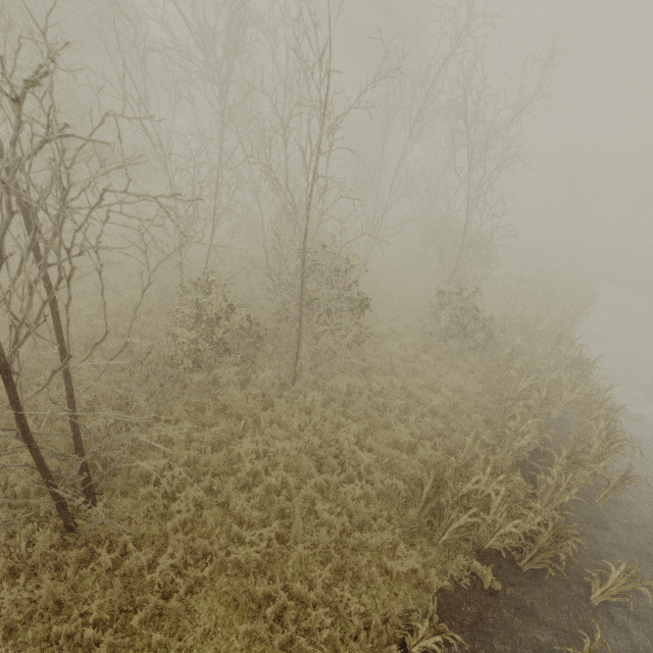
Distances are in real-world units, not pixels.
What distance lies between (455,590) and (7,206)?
8.92 metres

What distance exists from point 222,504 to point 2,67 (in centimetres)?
714

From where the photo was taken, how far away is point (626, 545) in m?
7.66

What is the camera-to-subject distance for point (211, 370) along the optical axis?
10.2 metres

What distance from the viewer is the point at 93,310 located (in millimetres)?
11469

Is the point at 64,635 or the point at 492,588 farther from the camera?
the point at 492,588

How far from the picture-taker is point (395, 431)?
878cm

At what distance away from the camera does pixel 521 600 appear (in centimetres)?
624

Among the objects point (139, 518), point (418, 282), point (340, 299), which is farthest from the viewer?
point (418, 282)

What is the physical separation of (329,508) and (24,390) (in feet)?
26.2

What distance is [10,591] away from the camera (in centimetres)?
457

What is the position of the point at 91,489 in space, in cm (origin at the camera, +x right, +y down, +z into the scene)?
(-443, 307, 616)

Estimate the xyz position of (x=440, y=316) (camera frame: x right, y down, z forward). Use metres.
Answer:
(4.61, -0.39, 13.24)

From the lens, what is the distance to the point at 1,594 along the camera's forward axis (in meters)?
4.49

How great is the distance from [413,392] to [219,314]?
6.58 m

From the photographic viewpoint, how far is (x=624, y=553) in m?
7.47

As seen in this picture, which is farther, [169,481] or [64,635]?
[169,481]

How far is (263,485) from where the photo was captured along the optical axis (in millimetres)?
6988

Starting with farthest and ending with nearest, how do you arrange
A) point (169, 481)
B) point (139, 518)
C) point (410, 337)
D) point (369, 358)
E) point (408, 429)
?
point (410, 337) → point (369, 358) → point (408, 429) → point (169, 481) → point (139, 518)

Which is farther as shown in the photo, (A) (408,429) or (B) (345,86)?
(B) (345,86)
